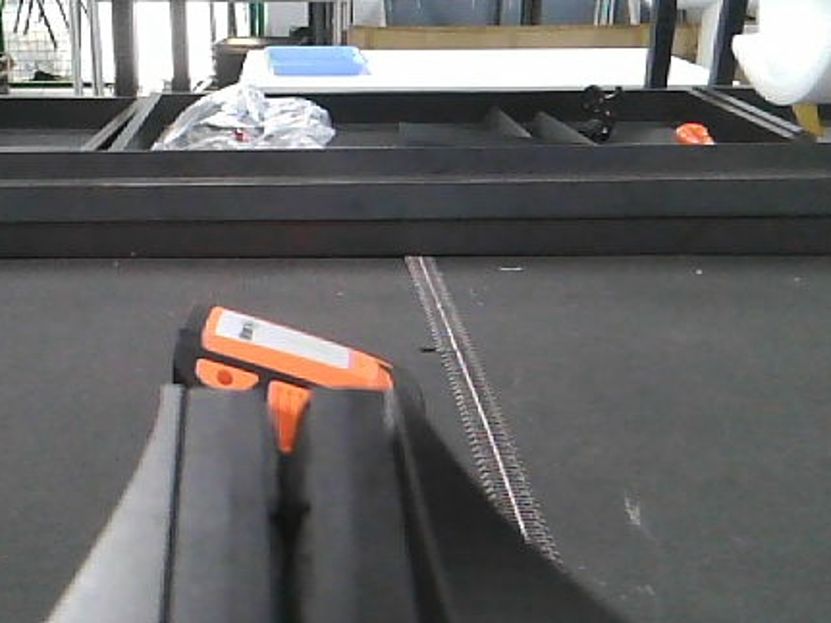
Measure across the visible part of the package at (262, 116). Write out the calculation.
True size ≈ 27.3 cm
Opposite edges: (180, 116), (328, 116)
Apparent size = 328 - 180 = 148 px
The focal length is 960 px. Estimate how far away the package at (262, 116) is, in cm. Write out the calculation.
Depth = focal length * true size / apparent size = 960 * 27.3 / 148 = 177.1 cm
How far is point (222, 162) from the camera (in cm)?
119.1
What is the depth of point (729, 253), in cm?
96.2
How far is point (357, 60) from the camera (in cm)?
234.3
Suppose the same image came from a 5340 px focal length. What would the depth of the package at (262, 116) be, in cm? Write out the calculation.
Depth = focal length * true size / apparent size = 5340 * 27.3 / 148 = 985.0 cm
